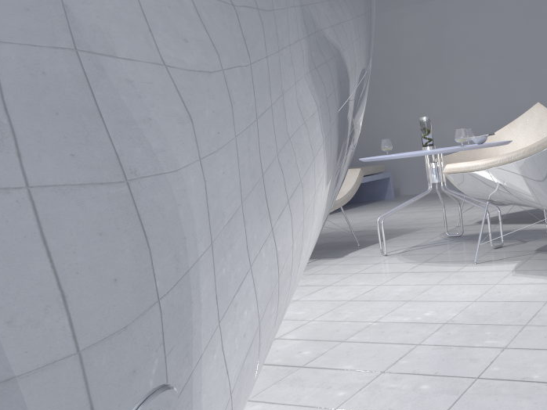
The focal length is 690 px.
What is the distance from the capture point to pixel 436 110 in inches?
303

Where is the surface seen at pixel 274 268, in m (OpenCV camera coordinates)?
(0.00, 0.04, 0.41)

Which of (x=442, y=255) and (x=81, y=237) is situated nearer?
(x=81, y=237)

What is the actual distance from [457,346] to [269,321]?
160 centimetres

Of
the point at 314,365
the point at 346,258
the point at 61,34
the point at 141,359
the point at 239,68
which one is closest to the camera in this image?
the point at 61,34

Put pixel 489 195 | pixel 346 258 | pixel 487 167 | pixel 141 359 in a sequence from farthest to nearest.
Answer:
pixel 346 258, pixel 489 195, pixel 487 167, pixel 141 359

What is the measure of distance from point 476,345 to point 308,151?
5.62 feet

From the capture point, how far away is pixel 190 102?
25 centimetres

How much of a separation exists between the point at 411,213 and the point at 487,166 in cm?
290

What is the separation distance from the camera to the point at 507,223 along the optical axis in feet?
14.4

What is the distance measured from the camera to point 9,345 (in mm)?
239

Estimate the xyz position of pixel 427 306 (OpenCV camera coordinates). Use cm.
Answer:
(55, 36, 247)

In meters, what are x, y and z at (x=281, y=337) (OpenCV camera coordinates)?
(0.03, 0.44, 2.31)

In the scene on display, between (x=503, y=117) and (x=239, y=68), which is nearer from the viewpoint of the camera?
(x=239, y=68)

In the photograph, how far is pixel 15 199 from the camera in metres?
0.21

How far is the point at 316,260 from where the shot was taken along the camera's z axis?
12.7 feet

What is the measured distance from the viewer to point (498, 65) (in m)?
7.24

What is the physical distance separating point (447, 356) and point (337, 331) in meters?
0.49

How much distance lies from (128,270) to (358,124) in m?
0.23

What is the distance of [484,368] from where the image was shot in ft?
5.69

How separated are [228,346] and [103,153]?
192 mm

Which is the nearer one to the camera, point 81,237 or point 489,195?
point 81,237

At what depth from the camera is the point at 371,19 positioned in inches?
14.5
